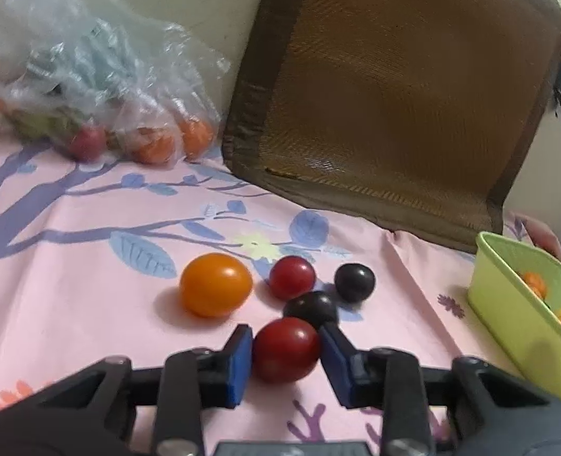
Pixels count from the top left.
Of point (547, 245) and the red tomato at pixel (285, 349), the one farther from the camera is point (547, 245).
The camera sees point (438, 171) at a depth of 43.6 cm.
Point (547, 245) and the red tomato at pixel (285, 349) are 59.1 cm apart.
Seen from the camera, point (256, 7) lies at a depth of 32.2 cm.
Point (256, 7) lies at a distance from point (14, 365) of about 33.9 cm.
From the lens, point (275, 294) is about 21.6 cm away.
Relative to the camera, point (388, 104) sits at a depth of 38.1 cm.
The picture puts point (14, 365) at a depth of 11.5 cm.
